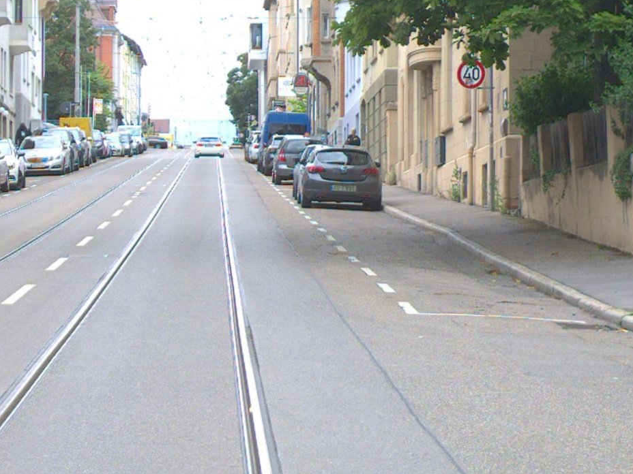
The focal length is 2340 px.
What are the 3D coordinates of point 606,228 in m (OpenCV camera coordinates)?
(4.25, -0.13, 34.38)

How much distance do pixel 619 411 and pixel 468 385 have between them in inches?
63.1

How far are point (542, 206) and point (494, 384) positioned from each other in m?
25.9

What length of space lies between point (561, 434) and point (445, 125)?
153ft

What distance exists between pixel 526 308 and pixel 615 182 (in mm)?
9572

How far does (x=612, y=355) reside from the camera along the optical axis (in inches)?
730

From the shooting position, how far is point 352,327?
67.8 feet

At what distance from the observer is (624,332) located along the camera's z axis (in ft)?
71.4

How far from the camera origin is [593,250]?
32058mm

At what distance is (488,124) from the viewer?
50860mm

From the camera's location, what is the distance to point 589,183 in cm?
3574

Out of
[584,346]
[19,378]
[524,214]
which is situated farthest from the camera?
[524,214]

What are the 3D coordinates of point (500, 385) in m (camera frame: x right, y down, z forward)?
(1.23, 0.99, 15.67)

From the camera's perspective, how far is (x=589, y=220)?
118ft

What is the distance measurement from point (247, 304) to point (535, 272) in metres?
7.64

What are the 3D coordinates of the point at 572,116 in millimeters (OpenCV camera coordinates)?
(4286, -2019, 39234)

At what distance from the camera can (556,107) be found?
3942 cm

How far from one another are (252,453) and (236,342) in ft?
22.0

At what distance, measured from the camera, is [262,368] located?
16.9 m

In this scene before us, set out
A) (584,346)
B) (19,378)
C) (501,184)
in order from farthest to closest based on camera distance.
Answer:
1. (501,184)
2. (584,346)
3. (19,378)

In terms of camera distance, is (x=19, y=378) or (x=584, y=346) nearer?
(x=19, y=378)

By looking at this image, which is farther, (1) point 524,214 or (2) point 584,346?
(1) point 524,214
